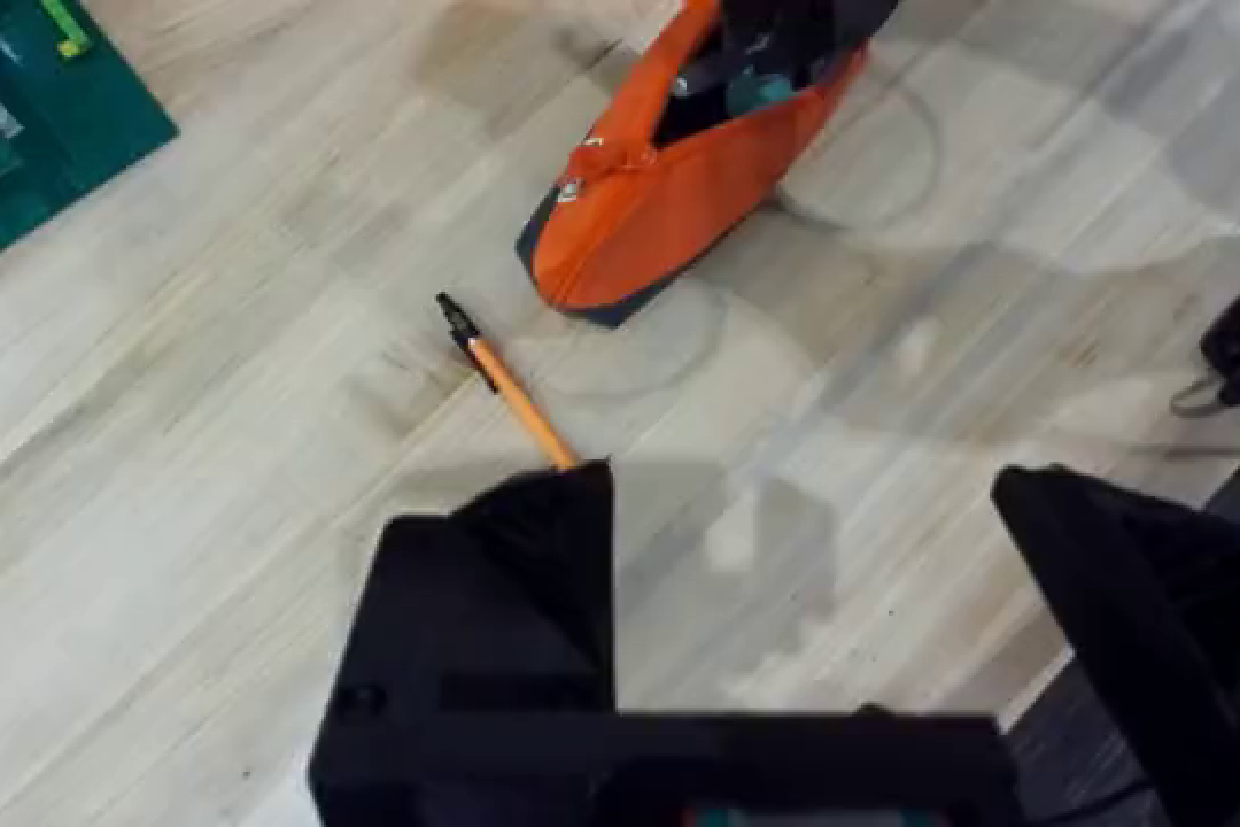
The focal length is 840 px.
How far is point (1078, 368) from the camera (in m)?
0.51
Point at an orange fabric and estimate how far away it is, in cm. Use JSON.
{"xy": [664, 196], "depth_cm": 41.4}
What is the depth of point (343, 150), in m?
0.48
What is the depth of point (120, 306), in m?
0.46
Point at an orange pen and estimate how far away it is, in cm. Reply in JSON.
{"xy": [471, 343], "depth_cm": 46.9}
